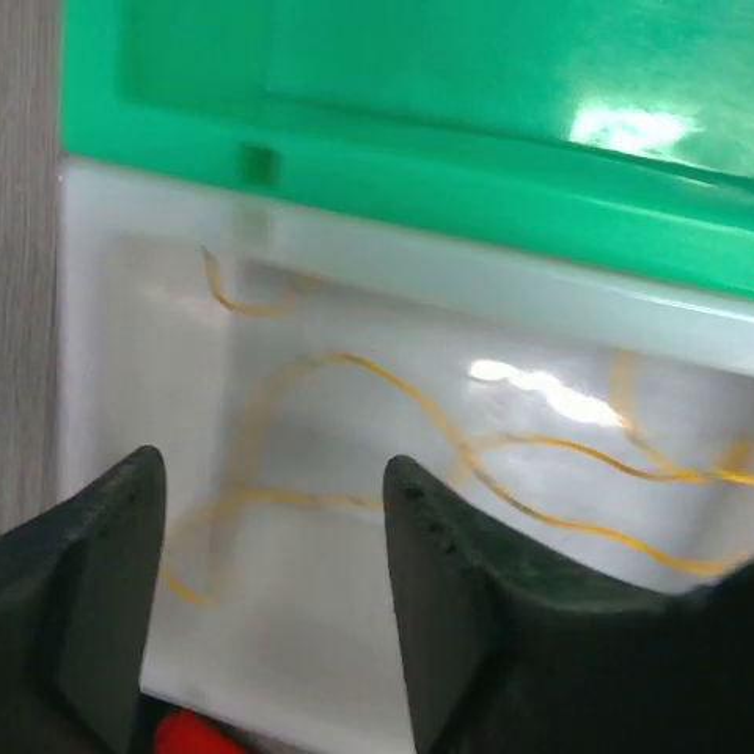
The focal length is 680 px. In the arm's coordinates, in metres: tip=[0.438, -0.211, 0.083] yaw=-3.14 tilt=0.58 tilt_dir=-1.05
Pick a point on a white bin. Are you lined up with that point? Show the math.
White bin: at (442, 349)
Going straight down, the gripper lands at: (334, 373)
Error right in the picture ≈ 0.031 m
Error up in the picture ≈ 0.011 m
Picture right, in the arm's axes = (cos(yaw), sin(yaw)) = (cos(-3.14), sin(-3.14)) = (-1.000, -0.002)
Picture up, in the arm's axes = (-sin(yaw), cos(yaw)) = (0.002, -1.000)
Move = error right × picture right + error up × picture up = 0.031 × (-1.000, -0.002) + 0.011 × (0.002, -1.000) = (-0.031, -0.011) m
Target = tip + move = (0.438, -0.211) + (-0.031, -0.011) = (0.407, -0.222) m
Distance to move = √((-0.031)² + (-0.011)²) = 0.033 m
Lined up (within 0.02 m)? 0.033 ≥ 0.02, so no
